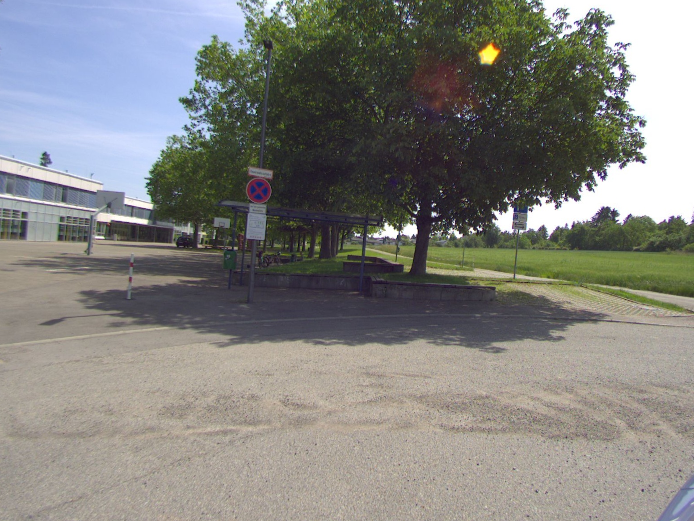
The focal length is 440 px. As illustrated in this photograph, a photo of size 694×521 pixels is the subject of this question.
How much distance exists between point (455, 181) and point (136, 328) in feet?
27.4

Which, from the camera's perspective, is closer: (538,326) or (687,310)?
(538,326)

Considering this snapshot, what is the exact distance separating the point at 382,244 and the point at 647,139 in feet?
220

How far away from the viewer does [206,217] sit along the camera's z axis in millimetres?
59984

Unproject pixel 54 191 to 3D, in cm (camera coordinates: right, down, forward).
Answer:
(-3467, -787, 5298)

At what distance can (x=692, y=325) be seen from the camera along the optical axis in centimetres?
1000

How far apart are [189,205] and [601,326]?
5022 centimetres

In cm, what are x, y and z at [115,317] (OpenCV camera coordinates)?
(-431, 102, 837)

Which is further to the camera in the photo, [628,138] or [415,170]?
[628,138]

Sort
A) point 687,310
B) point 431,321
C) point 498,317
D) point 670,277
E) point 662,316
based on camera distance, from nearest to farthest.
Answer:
point 431,321 < point 498,317 < point 662,316 < point 687,310 < point 670,277

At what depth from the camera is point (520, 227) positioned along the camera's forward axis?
720 inches

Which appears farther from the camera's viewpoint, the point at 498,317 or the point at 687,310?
the point at 687,310

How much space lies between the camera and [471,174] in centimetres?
1065

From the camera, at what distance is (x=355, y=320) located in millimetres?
9305

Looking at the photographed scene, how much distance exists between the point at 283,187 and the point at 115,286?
5323 millimetres

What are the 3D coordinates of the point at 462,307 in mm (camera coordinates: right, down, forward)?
(2984, 1162, 11405)

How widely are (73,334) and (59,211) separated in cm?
4778

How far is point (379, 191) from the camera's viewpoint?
10791 mm

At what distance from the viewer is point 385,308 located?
1090 centimetres

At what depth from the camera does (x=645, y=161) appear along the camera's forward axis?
1294 cm

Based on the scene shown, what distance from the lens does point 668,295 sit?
1675 centimetres

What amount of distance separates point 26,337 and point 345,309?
615 centimetres

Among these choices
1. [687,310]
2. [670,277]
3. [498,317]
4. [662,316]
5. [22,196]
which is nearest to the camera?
[498,317]
